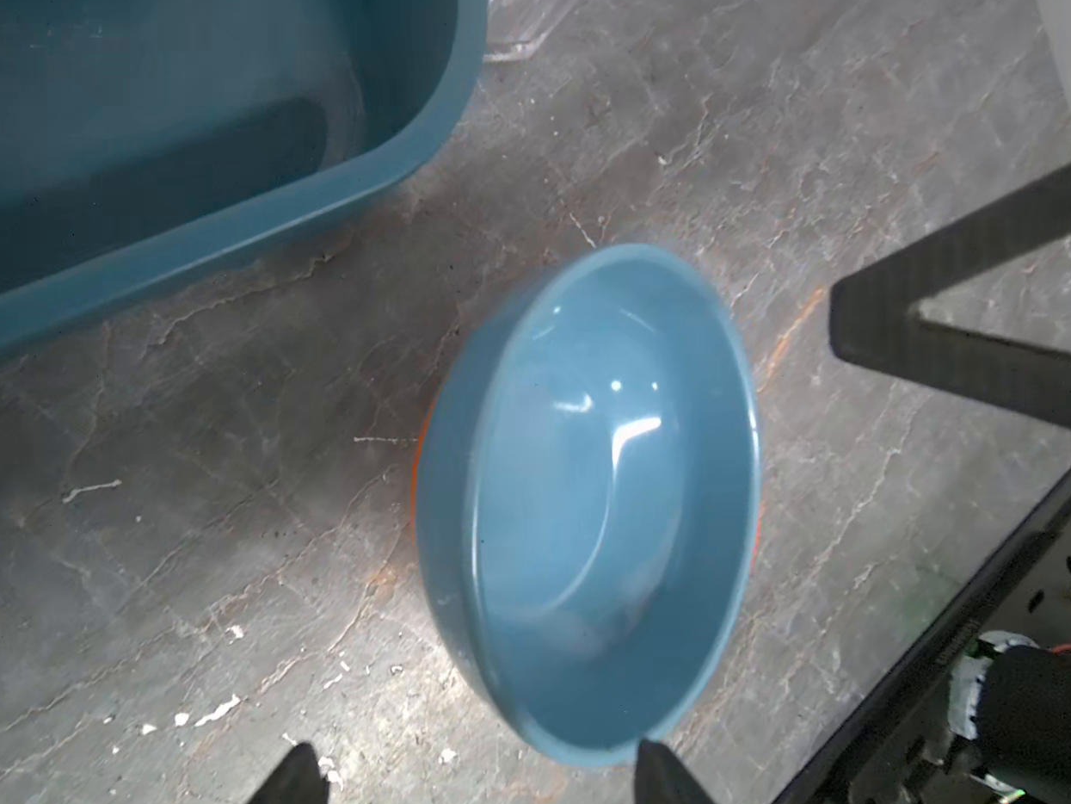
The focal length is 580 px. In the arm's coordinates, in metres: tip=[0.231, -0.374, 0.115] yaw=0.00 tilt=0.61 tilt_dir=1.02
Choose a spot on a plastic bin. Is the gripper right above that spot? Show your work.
Plastic bin: pixel (105, 299)
Where the gripper would land: (367, 614)
Error right in the picture ≈ -0.061 m
Error up in the picture ≈ 0.077 m
Picture right, in the arm's axes = (cos(yaw), sin(yaw)) = (cos(0.00), sin(0.00)) = (1.000, 0.000)
Picture up, in the arm's axes = (-sin(yaw), cos(yaw)) = (0.000, 1.000)
Move = error right · picture right + error up · picture up = -0.061 · (1.000, 0.000) + 0.077 · (0.000, 1.000) = (-0.061, 0.077) m
Goal = tip + move = (0.231, -0.374) + (-0.061, 0.077) = (0.170, -0.297) m
Distance to move = √((-0.061)² + 0.077²) = 0.098 m
Lined up (within 0.02 m)? 0.098 ≥ 0.02, so no
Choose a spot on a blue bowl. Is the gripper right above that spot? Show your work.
Blue bowl: pixel (592, 495)
Where the gripper would land: (367, 614)
Error right in the picture ≈ 0.069 m
Error up in the picture ≈ 0.038 m
Picture right, in the arm's axes = (cos(yaw), sin(yaw)) = (cos(0.00), sin(0.00)) = (1.000, 0.000)
Picture up, in the arm's axes = (-sin(yaw), cos(yaw)) = (0.000, 1.000)
Move = error right · picture right + error up · picture up = 0.069 · (1.000, 0.000) + 0.038 · (0.000, 1.000) = (0.069, 0.038) m
Goal = tip + move = (0.231, -0.374) + (0.069, 0.038) = (0.300, -0.336) m
Distance to move = √(0.069² + 0.038²) = 0.079 m
Lined up (within 0.02 m)? 0.079 ≥ 0.02, so no
